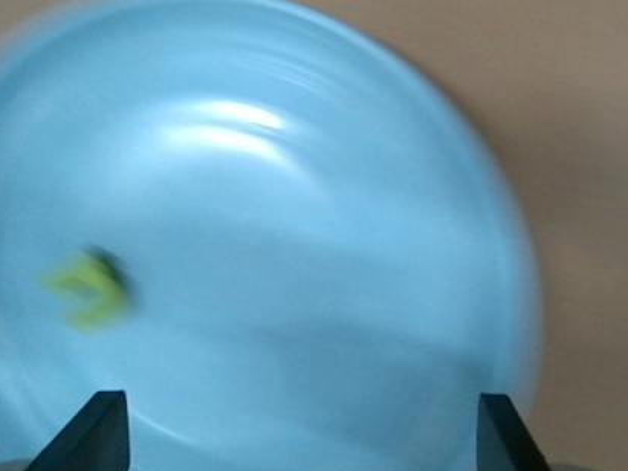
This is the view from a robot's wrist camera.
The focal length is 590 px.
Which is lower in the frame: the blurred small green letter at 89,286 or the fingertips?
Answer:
The fingertips.
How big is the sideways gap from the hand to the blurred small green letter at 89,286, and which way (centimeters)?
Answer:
Left: 7.5 cm.
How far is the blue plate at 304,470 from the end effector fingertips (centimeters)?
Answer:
5.7 cm.
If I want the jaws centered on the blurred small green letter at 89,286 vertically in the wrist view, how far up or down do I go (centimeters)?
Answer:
Up: 3.0 cm.
